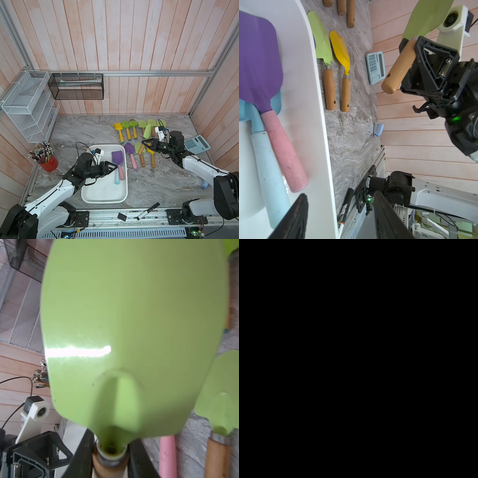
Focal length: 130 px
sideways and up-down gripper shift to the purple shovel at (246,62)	4.1 inches to the left / 3.0 inches up
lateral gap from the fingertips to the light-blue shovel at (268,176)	3.1 inches to the left
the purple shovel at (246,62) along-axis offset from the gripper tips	3.8 inches
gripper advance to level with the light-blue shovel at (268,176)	1.7 inches
